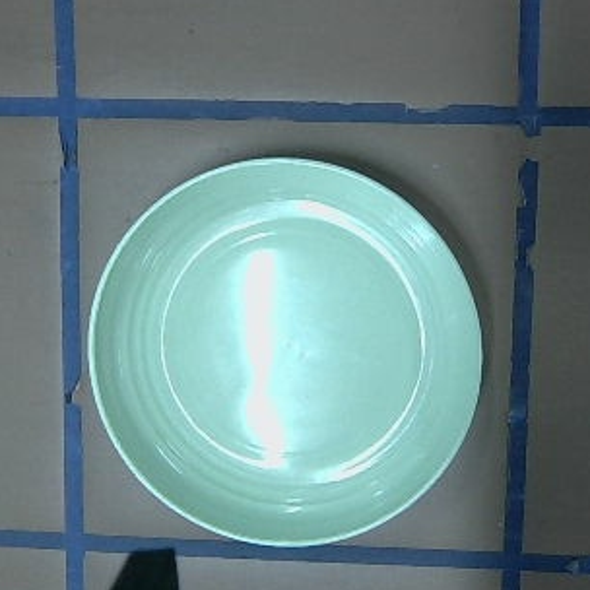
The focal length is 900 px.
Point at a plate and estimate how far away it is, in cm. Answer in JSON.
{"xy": [282, 346], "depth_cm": 48.2}
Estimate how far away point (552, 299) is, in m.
0.474
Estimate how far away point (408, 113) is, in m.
0.466
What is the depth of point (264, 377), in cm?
48.4
